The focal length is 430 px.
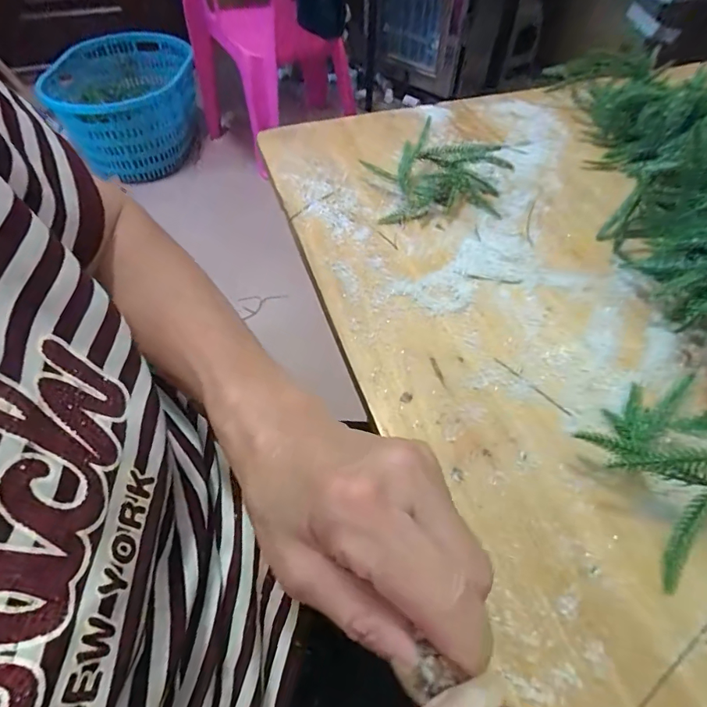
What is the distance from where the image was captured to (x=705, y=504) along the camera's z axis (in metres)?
0.24

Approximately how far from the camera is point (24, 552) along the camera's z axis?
0.16 metres

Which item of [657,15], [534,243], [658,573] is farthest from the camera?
[657,15]

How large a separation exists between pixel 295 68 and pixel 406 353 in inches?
90.79

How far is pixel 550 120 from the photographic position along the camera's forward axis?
21.72 inches

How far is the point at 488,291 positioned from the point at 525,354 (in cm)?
6.6

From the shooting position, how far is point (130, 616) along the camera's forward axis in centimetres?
19.3

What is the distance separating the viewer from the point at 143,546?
0.21 meters

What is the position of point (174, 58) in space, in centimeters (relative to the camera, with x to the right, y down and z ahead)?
(-73.2, -120.4, 177.3)

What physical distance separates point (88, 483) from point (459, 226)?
14.24 inches

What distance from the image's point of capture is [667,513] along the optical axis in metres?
0.27

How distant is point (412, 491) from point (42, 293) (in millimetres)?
180

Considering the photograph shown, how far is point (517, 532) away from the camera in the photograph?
25.5cm

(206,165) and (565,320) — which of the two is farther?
(206,165)

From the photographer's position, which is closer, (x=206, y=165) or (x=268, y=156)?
(x=268, y=156)

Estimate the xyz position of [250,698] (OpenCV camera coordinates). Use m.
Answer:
(-0.063, 0.211, 0.265)

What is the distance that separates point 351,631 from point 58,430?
142 millimetres

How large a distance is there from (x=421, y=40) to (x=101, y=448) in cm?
227.8

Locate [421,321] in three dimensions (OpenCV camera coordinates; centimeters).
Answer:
(5.5, -2.6, 35.1)

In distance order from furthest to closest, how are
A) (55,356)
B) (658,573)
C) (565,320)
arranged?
(565,320) > (658,573) > (55,356)

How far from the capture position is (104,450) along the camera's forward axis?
0.645 ft

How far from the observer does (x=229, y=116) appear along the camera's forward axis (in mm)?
2021

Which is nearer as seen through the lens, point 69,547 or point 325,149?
point 69,547
